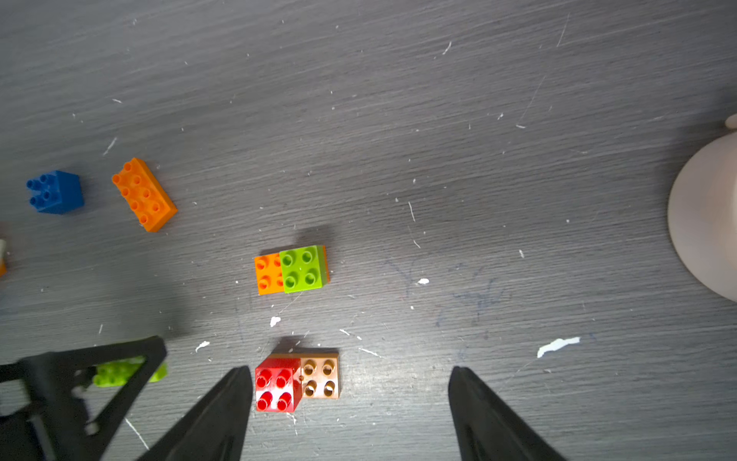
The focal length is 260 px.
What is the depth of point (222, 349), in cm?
24.3
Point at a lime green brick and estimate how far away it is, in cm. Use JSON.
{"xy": [305, 274], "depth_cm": 19.9}
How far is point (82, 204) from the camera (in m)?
0.266
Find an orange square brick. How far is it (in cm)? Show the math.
Location: (149, 202)
Endpoints: (123, 165), (164, 224)
Size in pixels = √((164 - 123)² + (224 - 165)²) = 72 px
Actual size ≈ 6.5 cm
Depth = focal length × actual size / size in pixels = 260 × 6.5 / 72 = 23.5 cm
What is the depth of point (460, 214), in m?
0.214
